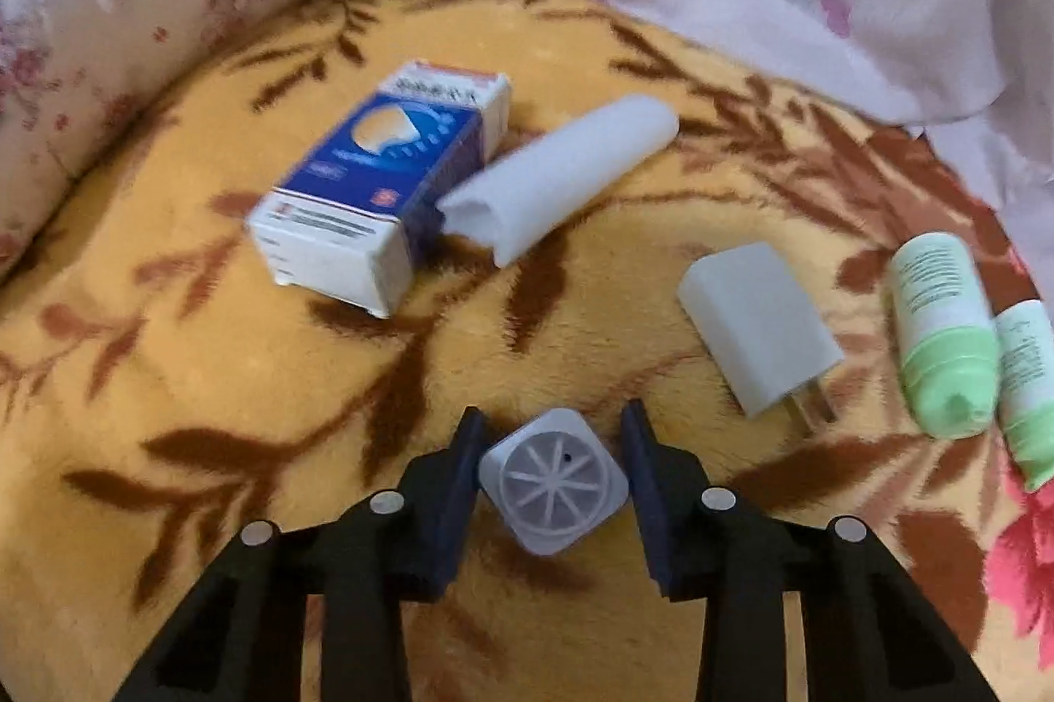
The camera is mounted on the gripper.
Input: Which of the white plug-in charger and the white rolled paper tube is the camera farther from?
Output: The white rolled paper tube.
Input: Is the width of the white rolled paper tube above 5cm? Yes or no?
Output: No.
